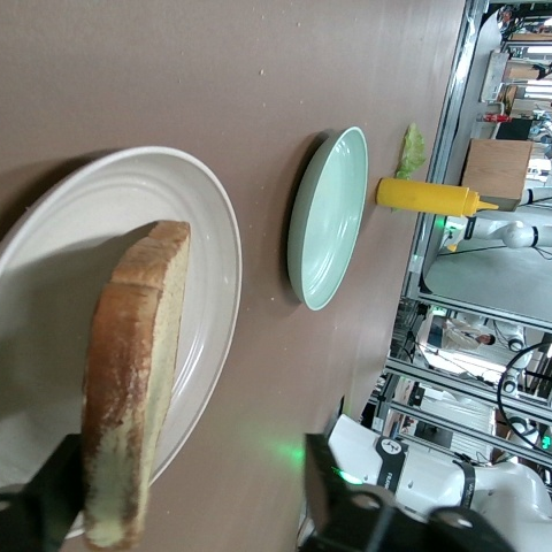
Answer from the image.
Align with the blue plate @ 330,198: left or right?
Compared with the jaws, the blue plate @ 330,198 is off to the right.
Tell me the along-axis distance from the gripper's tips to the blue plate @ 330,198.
Projected onto the approach axis, the distance from the fingertips to the blue plate @ 330,198 comes to 0.373 meters.
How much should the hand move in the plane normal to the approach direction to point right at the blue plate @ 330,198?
To line the gripper up with the blue plate @ 330,198 in its own frame, it should move 0.133 meters right and 0.127 meters up.
